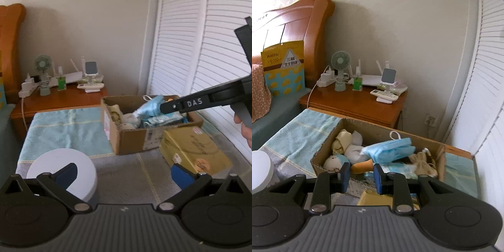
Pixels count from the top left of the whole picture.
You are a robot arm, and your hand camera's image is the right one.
Estimate depth: the brown wooden nightstand seen at column 355, row 105. In m, please.
0.628 meters.
Looking at this photo, what's the depth of the wall socket seen at column 431, row 118? In m, please.
0.925 meters.
Estimate the depth separation of pixel column 366, row 62 relative to the small green fan seen at column 340, row 62. In m, please.
0.182 meters.
What's the camera's distance to the big wooden headboard seen at column 276, row 33? In m, please.
0.726 meters.
